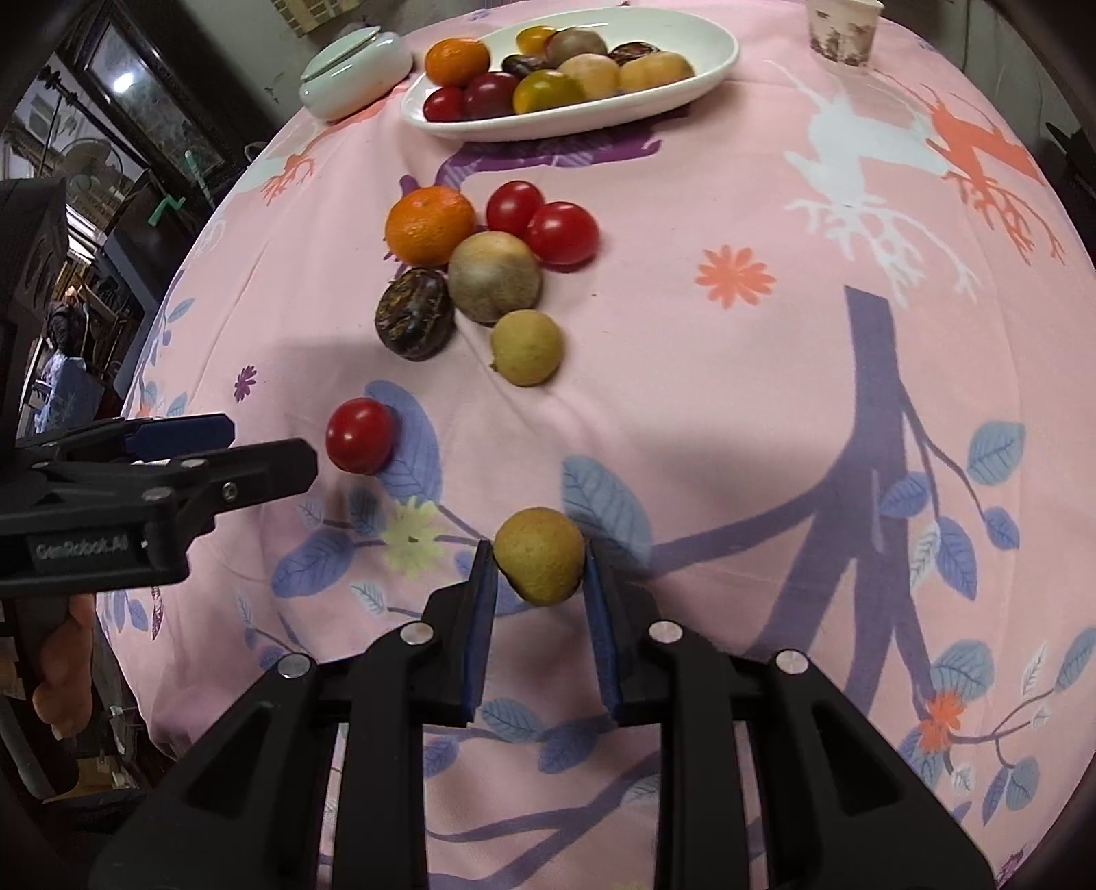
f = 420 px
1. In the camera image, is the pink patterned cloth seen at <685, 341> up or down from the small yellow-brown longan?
Up
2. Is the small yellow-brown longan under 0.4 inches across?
No
